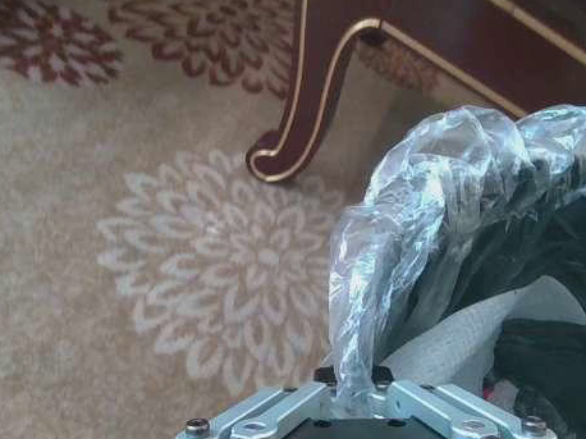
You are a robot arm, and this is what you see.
* **the point at 141,218 or the point at 253,41 farther away:** the point at 253,41
* **depth to the curved gold-edged leg at 320,62:** 69.0 cm
* **the point at 209,50 z distance from camera:** 102.1 cm
* **measured distance the point at 210,348 to the curved gold-edged leg at 320,62:** 39.9 cm
* **depth to the point at 210,348:** 60.4 cm
* **the point at 339,41 to the point at 141,218 straight line:** 34.9 cm
* **the point at 209,50 → the point at 87,350 length:** 66.8 cm
* **the point at 247,181 observed depth:** 82.1 cm
